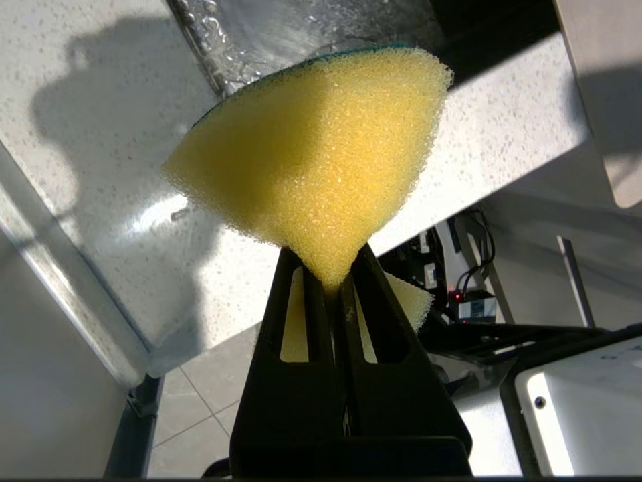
**Question:** depth from camera for the spot at [471, 278]
[cm]
**Answer:** 121.9

**Question:** Determine whether the spot at [5, 369] is located at a distance greater than 16 cm from the camera.
**Answer:** Yes

**Question:** The spot at [546, 388] and the spot at [193, 314]: which is further from the camera?
**Answer:** spot at [546, 388]

**Question:** How far back from the lens is the spot at [480, 22] (cm)?
**Answer:** 56.8

